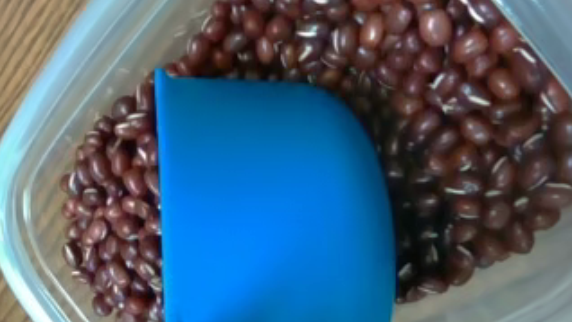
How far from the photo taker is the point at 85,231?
0.574 feet

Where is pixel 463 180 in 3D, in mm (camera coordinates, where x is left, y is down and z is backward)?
(-39, 5, -138)

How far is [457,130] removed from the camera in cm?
13.8

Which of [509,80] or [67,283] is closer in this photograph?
[509,80]

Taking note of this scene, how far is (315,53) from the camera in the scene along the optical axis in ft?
0.474

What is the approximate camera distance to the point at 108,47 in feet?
0.449

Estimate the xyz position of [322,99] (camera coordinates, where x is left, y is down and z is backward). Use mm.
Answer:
(-8, -14, -137)

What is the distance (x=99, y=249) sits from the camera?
17.5cm

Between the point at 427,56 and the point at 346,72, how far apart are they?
0.064 feet

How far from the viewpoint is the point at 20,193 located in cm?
16.3

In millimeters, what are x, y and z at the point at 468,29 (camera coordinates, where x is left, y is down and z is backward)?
(-36, -26, -129)

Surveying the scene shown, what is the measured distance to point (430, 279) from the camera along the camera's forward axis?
5.78 inches

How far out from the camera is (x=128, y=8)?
12.8cm

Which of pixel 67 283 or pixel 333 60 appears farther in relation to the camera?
pixel 67 283

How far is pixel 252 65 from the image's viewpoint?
15.1 centimetres

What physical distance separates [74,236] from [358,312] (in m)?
0.103

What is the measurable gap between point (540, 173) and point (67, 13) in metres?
0.176

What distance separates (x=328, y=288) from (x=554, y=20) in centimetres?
5.8

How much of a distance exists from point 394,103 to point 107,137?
0.079 m

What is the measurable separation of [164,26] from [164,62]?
17 millimetres
